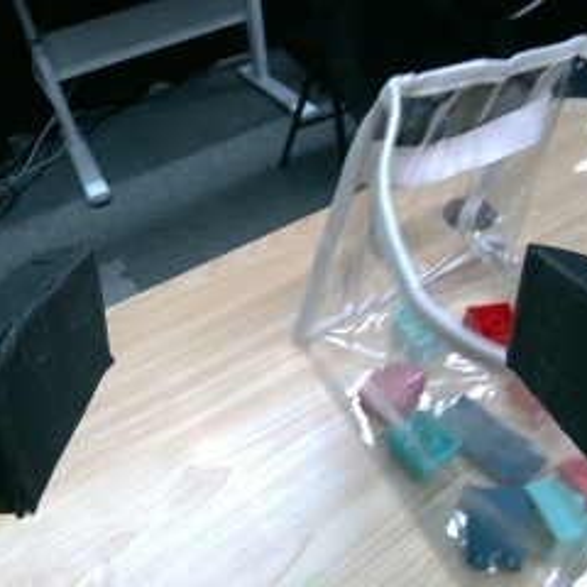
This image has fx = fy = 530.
Query: Give me the width of the teal block seen at (421, 443), please.
Result: 3.3 cm
Query: which is deeper the red block seen at (487, 319) or the teal block seen at (421, 443)
Result: The red block
